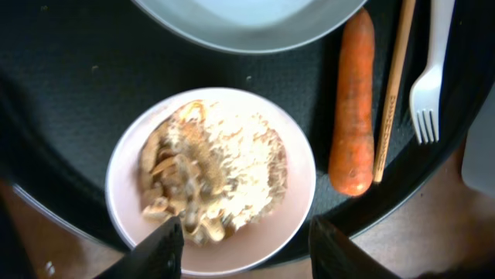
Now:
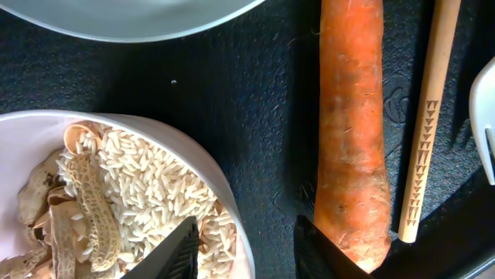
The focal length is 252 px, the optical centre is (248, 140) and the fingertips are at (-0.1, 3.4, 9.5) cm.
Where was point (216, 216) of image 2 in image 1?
[278, 163]
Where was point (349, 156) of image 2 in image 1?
[356, 123]
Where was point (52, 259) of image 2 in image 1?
[171, 192]
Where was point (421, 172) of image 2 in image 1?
[386, 137]
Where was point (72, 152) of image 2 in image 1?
[181, 121]
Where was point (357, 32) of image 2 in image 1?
[363, 57]
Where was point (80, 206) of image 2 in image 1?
[193, 157]
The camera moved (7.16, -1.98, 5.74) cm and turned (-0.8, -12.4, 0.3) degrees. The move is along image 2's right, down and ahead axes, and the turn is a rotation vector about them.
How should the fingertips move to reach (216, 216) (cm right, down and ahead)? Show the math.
In image 1: (278, 163)
Lens distortion: small
Without the rotation = (278, 163) rotated by (0.8, 12.4, -0.3) degrees = (336, 160)
Disparity in x = 336 − 216 = 120 px
Pixels from centre = 336 − 248 = 88 px
Depth = (focal length × move right − pixels from centre × move ahead) / disparity = (252 × 7.16 − 88 × 5.74) / 120 = (1804.32 − 505.12) / 120 = 1299.2 / 120 = 10.8 cm
Right of the camera = (x − centre x) × depth / focal length = (216 − 248) × 10.8 / 252 = -1.4 cm
Down from the camera = (y − centre y) × depth / focal length = (216 − 140) × 10.8 / 252 = 3.3 cm
From the fingertips = (right, down, depth) − fingertips = (-1.4, 3.3, 10.8) − (-0.1, 3.4, 9.5) = (-1.3, -0.1, 1.3) cm
Between the fingers? maybe
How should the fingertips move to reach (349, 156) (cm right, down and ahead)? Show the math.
In image 1: (356, 123)
Lens distortion: small
Without the rotation = (356, 123) rotated by (0.8, 12.4, -0.3) degrees = (428, 116)
Disparity in x = 428 − 349 = 79 px
Pixels from centre = 428 − 248 = 180 px
Depth = (focal length × move right − pixels from centre × move ahead) / disparity = (252 × 7.16 − 180 × 5.74) / 79 = (1804.32 − 1033.2) / 79 = 771.12 / 79 = 9.8 cm
Right of the camera = (x − centre x) × depth / focal length = (349 − 248) × 9.8 / 252 = 3.9 cm
Down from the camera = (y − centre y) × depth / focal length = (156 − 140) × 9.8 / 252 = 0.6 cm
From the fingertips = (right, down, depth) − fingertips = (3.9, 0.6, 9.8) − (-0.1, 3.4, 9.5) = (4.0, -2.8, 0.3) cm
Between the fingers? no
